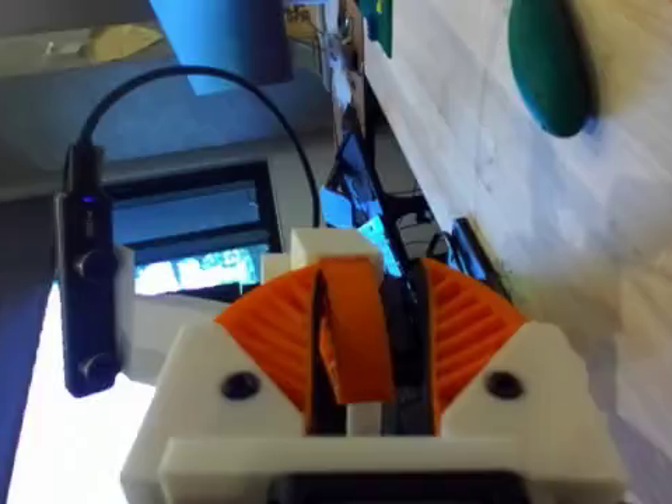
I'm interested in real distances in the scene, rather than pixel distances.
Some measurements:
Going straight from the spot at <342, 314> to the spot at <531, 102> covers 7.1 in.
The depth of the spot at <342, 314> is 7.2 in.
Between the spot at <429, 58> and the spot at <133, 311>, the one more in the foreground is the spot at <133, 311>.
Of the spot at <186, 112> and the spot at <531, 102>, the one sitting further away is the spot at <186, 112>.
The image puts the spot at <665, 32> at a depth of 8.5 in.
From the lens, the spot at <615, 374> is about 11.6 in away.
The distance of the spot at <186, 112> from the spot at <665, 32> is about 134.6 in.
